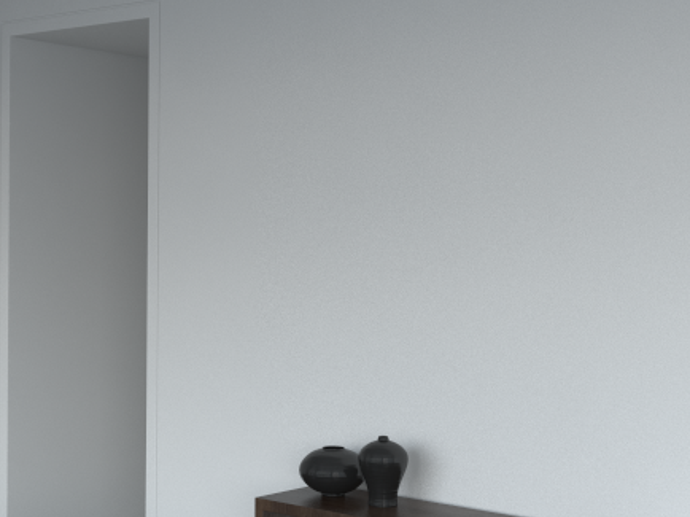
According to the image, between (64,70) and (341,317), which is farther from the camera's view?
(64,70)

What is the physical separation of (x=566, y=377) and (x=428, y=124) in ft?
3.33

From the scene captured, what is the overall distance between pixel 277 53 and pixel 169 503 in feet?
6.28

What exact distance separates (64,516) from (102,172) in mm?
1693

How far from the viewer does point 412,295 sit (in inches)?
199

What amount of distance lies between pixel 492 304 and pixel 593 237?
17.6 inches

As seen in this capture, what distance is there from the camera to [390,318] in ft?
16.8

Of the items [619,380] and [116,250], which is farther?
[116,250]

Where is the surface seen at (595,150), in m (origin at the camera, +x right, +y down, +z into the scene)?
(0.80, -0.35, 4.59)

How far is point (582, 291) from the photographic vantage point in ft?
15.2

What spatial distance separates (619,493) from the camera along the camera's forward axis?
456 centimetres

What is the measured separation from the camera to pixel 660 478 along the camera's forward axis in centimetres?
447

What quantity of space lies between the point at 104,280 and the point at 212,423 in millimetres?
1552

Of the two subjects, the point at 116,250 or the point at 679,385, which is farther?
the point at 116,250

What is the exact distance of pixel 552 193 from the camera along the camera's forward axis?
4688 millimetres

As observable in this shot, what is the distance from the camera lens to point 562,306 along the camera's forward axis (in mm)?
4674

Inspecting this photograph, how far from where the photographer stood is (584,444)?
463 cm

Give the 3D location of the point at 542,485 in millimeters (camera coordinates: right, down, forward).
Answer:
(651, 750, 4729)

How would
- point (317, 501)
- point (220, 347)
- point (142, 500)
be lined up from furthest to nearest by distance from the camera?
point (142, 500) → point (220, 347) → point (317, 501)

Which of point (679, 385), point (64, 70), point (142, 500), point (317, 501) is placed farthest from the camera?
point (142, 500)

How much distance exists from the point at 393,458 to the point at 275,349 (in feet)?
2.78

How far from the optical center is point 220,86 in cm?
562

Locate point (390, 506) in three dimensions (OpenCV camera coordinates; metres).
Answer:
(0.15, 0.84, 4.84)
